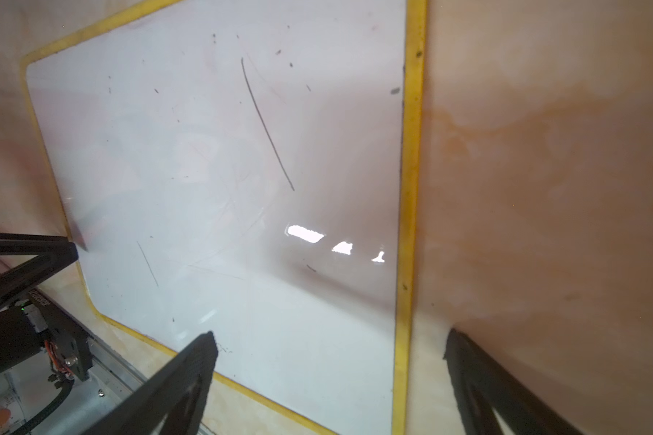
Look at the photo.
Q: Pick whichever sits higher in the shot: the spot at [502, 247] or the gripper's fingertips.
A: the spot at [502, 247]
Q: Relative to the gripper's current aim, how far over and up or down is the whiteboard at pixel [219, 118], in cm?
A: 5.3cm to the left, then 7.3cm up
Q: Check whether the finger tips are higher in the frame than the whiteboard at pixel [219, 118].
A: no
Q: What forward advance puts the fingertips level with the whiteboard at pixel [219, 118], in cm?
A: 6.2cm
